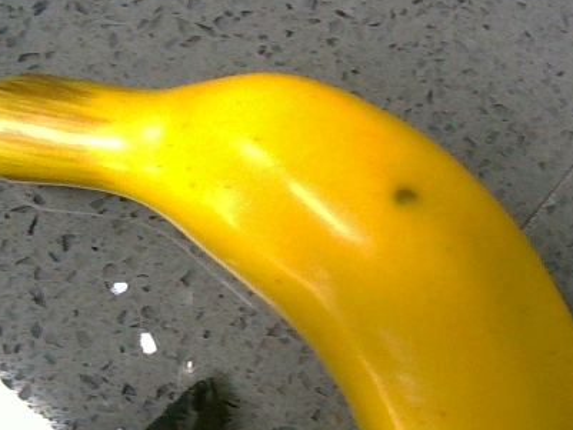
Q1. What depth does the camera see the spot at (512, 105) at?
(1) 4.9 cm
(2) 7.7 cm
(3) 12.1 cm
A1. 3

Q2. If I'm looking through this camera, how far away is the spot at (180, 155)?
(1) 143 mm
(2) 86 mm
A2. 2

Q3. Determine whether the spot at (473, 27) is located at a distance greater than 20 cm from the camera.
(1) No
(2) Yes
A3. 1

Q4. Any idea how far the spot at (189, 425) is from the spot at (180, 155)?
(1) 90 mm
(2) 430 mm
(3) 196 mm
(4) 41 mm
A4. 4

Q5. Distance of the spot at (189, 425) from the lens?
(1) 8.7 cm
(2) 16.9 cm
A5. 1

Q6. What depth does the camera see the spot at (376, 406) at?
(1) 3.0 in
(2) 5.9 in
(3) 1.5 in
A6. 1

